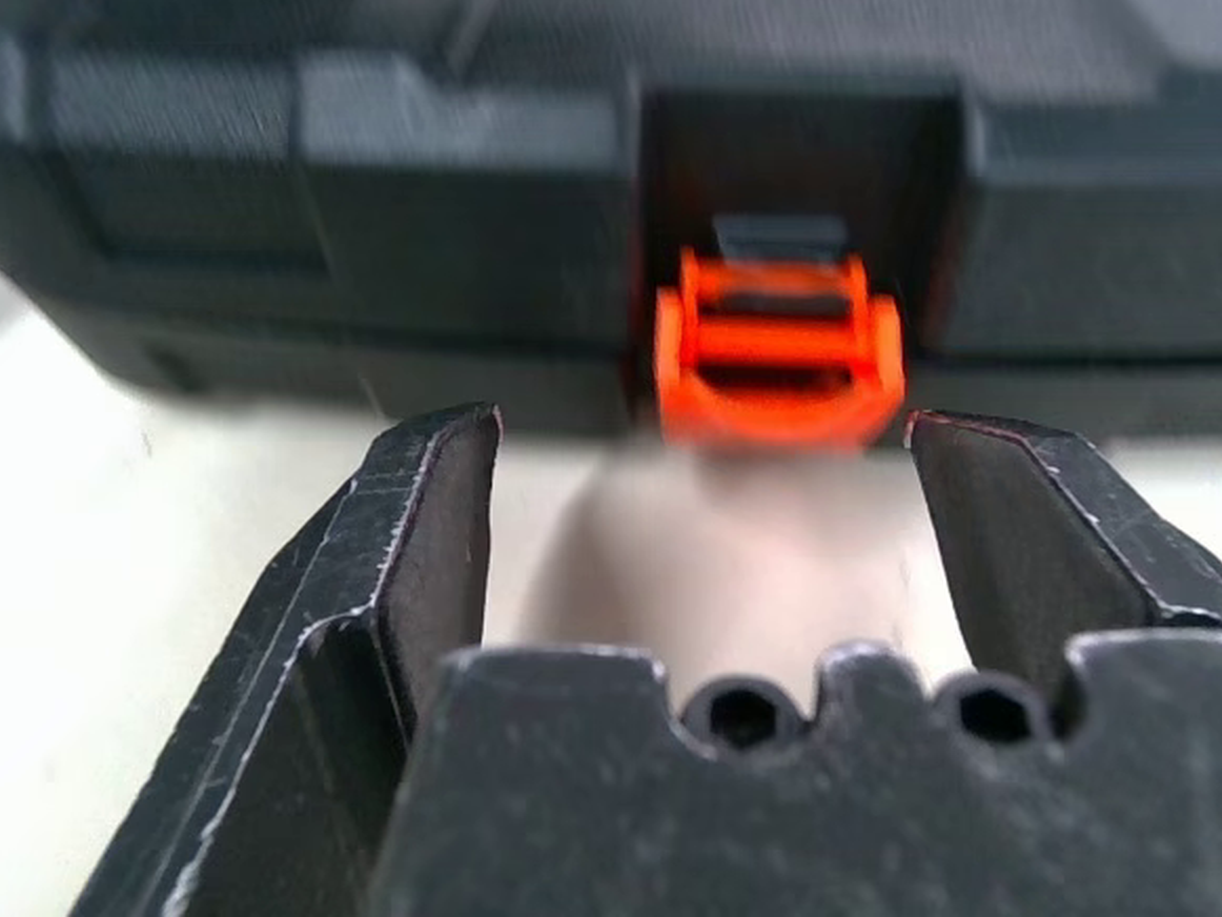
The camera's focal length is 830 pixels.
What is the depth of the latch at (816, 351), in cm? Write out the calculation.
Real size ≈ 2.8 cm
Opposite edges: (655, 346), (903, 355)
Size in the image = √((903 - 655)² + (355 - 346)²) = 248 px
Distance = focal length × real size / size in the image = 830 × 2.8 / 248 = 9.4 cm
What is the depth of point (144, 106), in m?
0.09
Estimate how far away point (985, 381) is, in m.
0.10
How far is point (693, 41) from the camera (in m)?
0.09
